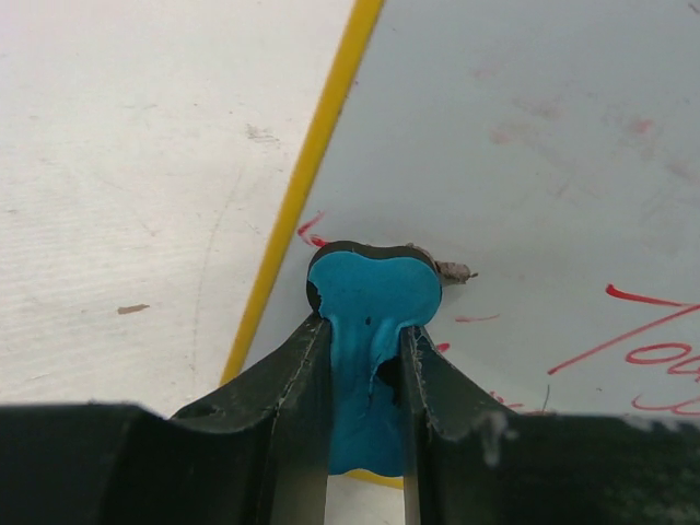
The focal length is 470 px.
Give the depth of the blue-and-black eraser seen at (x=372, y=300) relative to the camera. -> It's roughly 12.7 cm from the lens.
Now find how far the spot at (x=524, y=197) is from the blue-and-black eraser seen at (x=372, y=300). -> 5.1 cm
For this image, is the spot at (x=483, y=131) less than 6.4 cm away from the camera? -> No.
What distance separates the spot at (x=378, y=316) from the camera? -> Looks like 12.7 cm.
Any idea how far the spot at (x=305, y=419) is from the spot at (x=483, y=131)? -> Roughly 8.1 cm in a straight line.
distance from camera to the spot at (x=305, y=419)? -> Somewhere near 9.3 cm.
